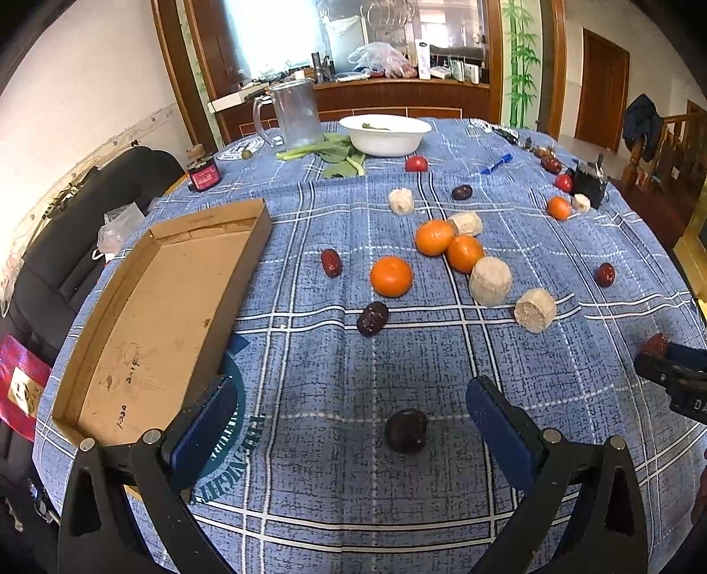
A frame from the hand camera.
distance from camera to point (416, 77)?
708 mm
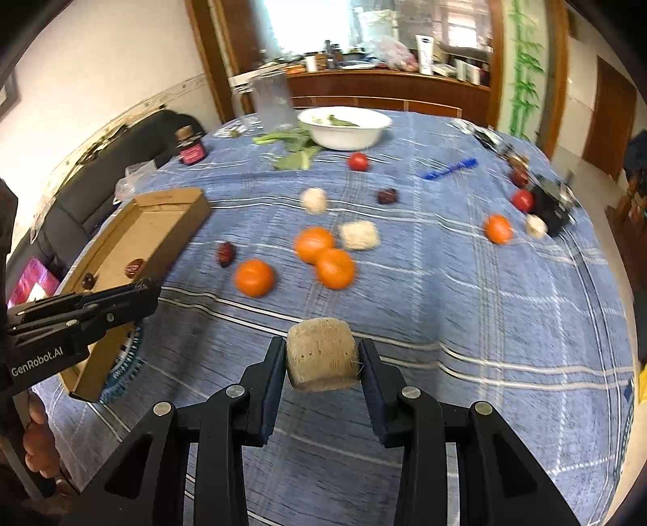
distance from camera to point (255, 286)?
204 mm
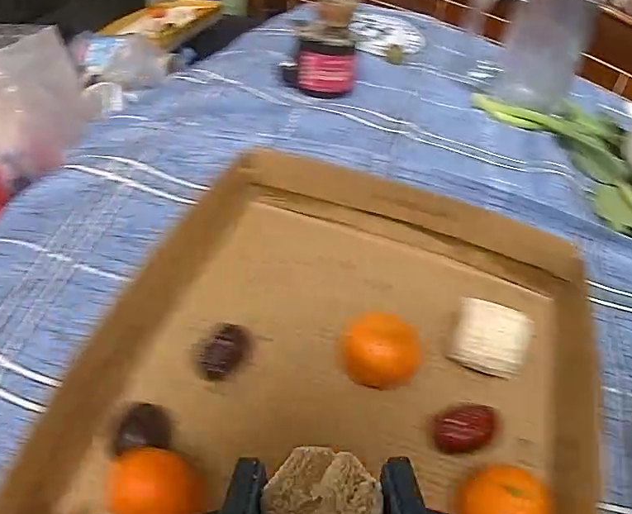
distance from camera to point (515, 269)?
281 mm
